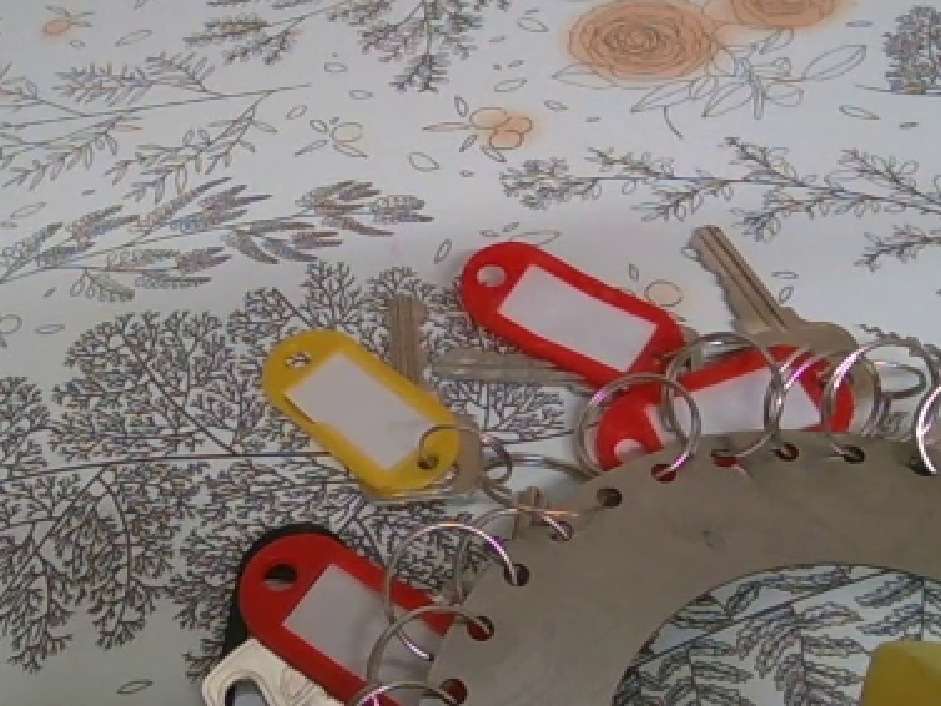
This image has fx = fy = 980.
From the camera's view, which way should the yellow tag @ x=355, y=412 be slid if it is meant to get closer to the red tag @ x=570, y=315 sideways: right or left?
right
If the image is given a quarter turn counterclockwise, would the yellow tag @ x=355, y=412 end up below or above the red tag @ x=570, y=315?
below
